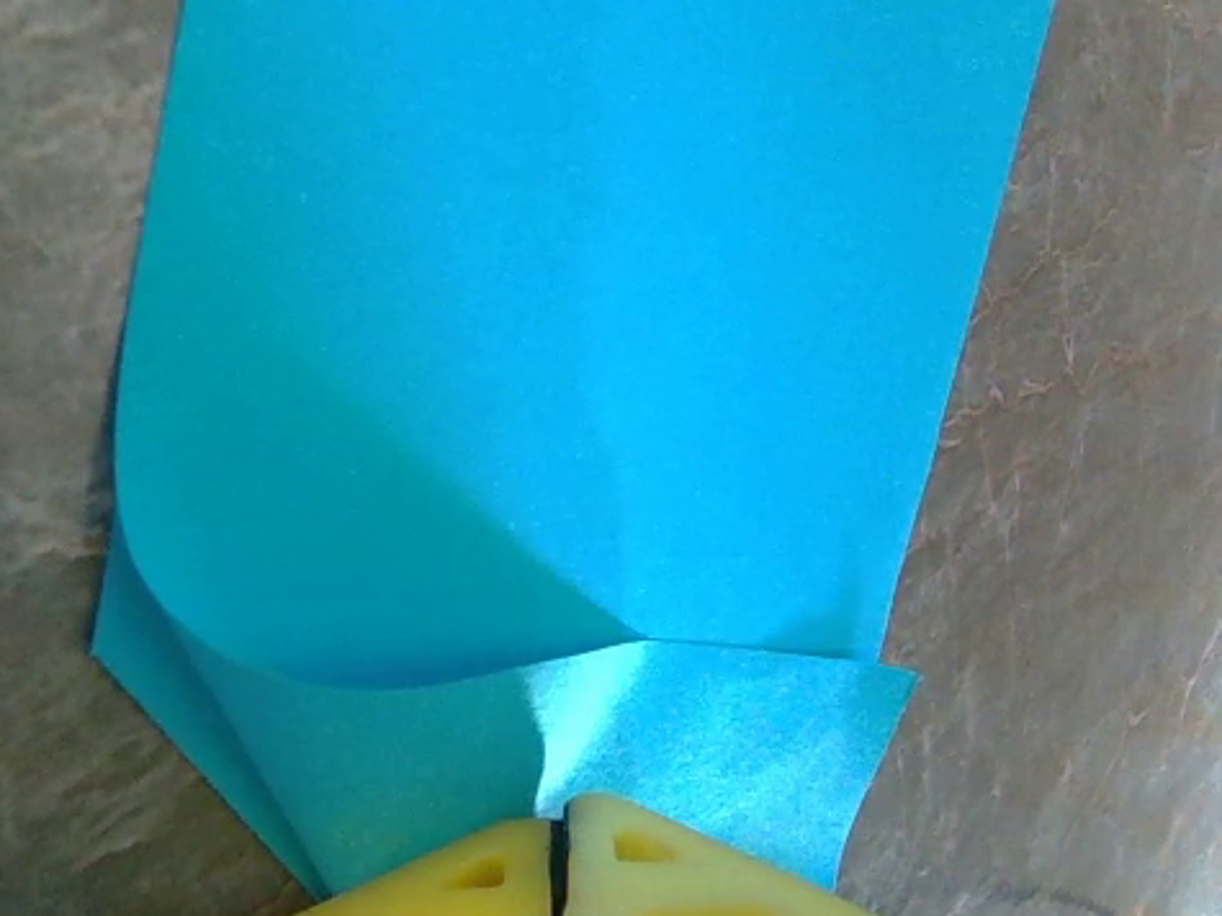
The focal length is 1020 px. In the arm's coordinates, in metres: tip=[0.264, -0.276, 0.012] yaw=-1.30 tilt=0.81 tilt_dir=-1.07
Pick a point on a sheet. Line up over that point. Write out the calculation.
Sheet: pixel (577, 302)
Spot straight below the gripper: (557, 846)
Offset right in the image ≈ 0.003 m
Offset up in the image ≈ 0.050 m
Image right, in the arm's axes = (cos(yaw), sin(yaw)) = (cos(-1.30), sin(-1.30)) = (0.267, -0.964)
Image up, in the arm's axes = (-sin(yaw), cos(yaw)) = (0.964, 0.267)
Move = offset right × image right + offset up × image up = 0.003 × (0.267, -0.964) + 0.050 × (0.964, 0.267) = (0.049, 0.010) m
Goal = tip + move = (0.264, -0.276) + (0.049, 0.010) = (0.313, -0.266) m
Distance to move = √(0.049² + 0.010²) = 0.050 m
Lined up before moving (within 0.02 m)? 0.050 ≥ 0.02, so no
